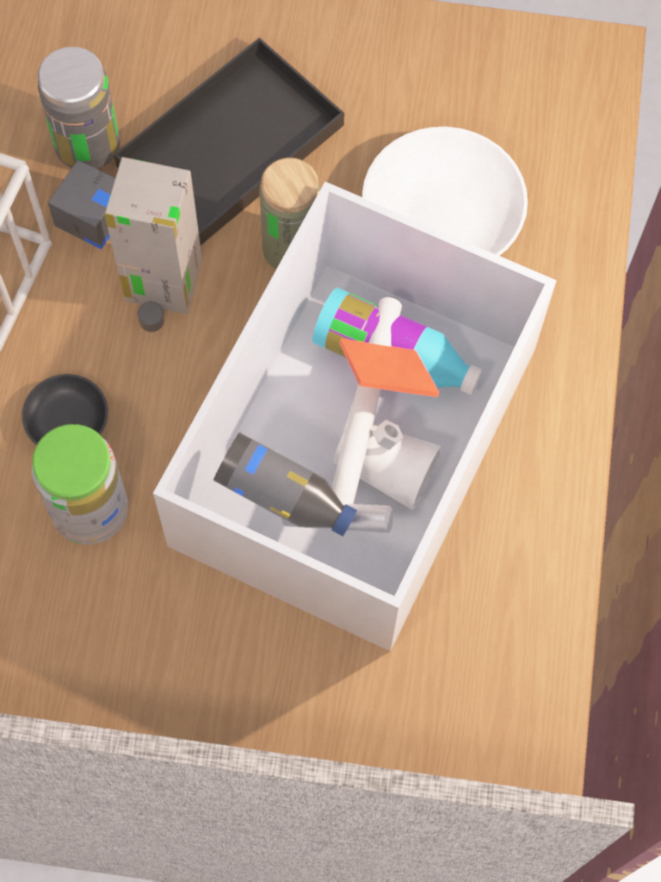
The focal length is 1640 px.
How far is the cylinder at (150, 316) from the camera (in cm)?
181.0
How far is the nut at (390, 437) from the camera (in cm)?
170.3
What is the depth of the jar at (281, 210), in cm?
174.2
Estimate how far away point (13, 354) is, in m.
1.810
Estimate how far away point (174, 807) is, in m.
1.668
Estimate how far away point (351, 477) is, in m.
1.660
